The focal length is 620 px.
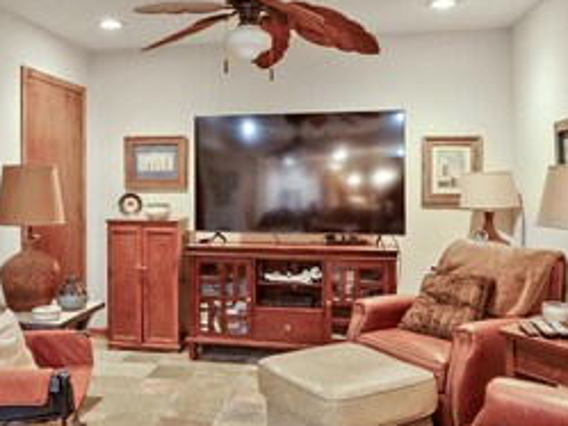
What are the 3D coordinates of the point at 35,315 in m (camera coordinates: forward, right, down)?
(3.27, -1.35, 0.55)

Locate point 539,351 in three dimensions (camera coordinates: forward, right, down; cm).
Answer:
(274, 102, 56)

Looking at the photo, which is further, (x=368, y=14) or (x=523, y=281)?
(x=368, y=14)

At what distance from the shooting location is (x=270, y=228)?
15.9ft

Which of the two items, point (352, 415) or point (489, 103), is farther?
point (489, 103)

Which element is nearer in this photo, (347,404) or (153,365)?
(347,404)

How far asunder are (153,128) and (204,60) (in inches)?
27.6

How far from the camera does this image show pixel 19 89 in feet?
12.8

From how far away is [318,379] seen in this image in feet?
9.38

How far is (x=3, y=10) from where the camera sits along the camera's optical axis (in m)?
3.68

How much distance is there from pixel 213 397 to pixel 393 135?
2280 mm

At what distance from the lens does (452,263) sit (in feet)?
12.5

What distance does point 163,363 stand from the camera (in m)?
4.50

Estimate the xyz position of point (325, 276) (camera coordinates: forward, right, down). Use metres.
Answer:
(4.53, 0.26, 0.44)

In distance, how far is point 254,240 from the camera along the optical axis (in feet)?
16.3

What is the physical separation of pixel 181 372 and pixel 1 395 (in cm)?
191

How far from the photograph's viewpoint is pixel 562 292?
336 centimetres

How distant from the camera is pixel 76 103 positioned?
488cm

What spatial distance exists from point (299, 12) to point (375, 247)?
2.39m

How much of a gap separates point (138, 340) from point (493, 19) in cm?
350

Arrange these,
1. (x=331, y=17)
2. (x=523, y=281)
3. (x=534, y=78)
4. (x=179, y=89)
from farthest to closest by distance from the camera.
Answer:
(x=179, y=89) → (x=534, y=78) → (x=523, y=281) → (x=331, y=17)

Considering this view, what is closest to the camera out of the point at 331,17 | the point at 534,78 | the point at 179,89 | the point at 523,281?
the point at 331,17

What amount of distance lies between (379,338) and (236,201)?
5.95 ft
